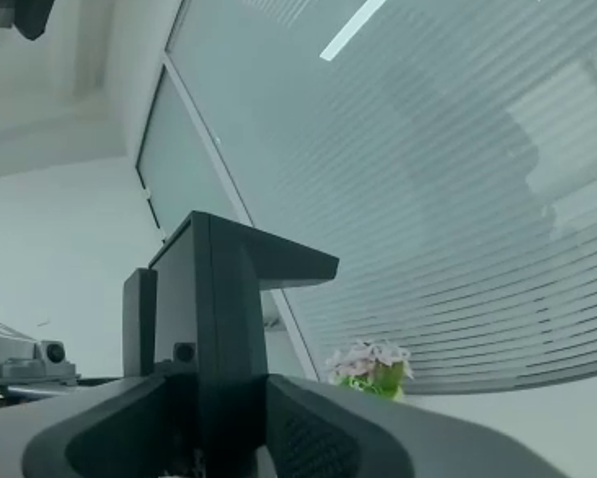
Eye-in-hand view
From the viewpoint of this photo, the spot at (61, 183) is 45.3 inches away.
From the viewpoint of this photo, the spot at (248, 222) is 33.6 inches away.
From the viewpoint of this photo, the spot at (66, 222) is 43.4 inches away.
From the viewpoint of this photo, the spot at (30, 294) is 32.8 inches away.
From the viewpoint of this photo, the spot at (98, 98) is 64.4 inches away.
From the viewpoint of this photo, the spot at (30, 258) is 35.0 inches away.
